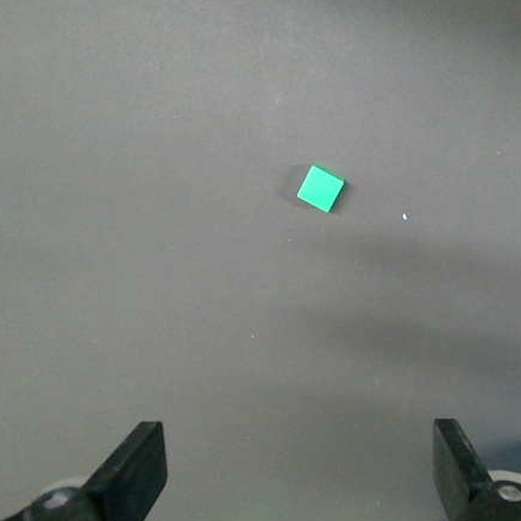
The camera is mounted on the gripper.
[request] Tell me whether the jaws would still fall short of the green cube once pushed 100 mm along their axis. (yes/no)
[reply] yes
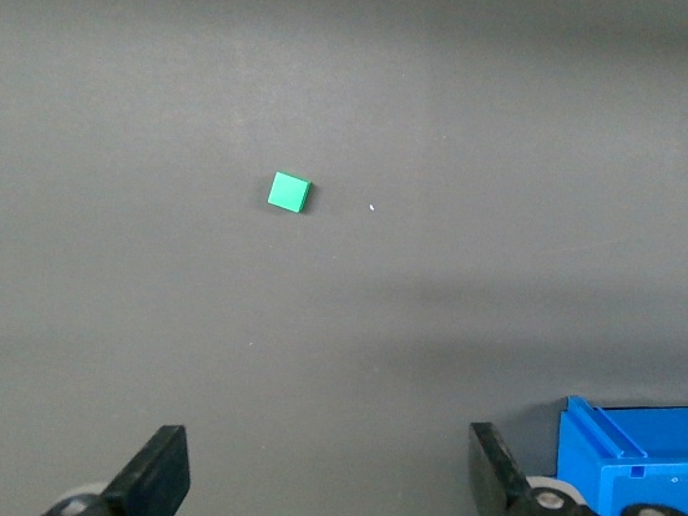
[request] Tell me whether the jaws would still fall short of the green cube once pushed 300 mm along their axis. (yes/no)
[reply] yes
